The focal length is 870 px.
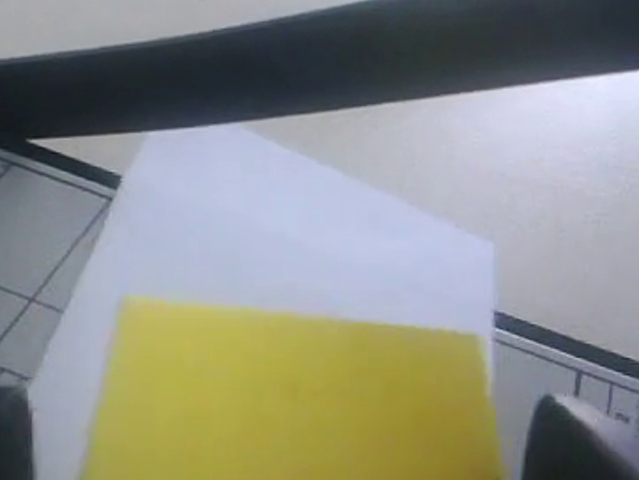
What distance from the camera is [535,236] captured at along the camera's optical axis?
0.301 meters

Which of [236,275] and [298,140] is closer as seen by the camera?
[236,275]

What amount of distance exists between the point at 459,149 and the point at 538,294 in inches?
2.83

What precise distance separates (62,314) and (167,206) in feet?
0.158

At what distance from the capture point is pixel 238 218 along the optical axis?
250mm

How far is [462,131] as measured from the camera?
0.336 m

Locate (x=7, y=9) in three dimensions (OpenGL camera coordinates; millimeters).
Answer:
(-125, 92, -350)

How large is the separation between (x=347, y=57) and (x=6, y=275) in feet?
0.327

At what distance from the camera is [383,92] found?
0.191 metres

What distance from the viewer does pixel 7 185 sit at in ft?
0.765

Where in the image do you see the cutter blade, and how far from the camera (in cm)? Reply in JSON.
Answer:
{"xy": [315, 55], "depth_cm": 19.1}

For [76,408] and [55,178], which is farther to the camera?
[55,178]

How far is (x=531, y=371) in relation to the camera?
21.6 centimetres

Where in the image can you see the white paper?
(264,215)

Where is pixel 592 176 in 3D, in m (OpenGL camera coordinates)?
(0.101, 0.024, -0.328)

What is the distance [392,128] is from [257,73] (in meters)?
0.140

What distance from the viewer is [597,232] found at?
12.06 inches

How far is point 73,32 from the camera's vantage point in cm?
34.6

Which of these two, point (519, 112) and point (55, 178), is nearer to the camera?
point (55, 178)
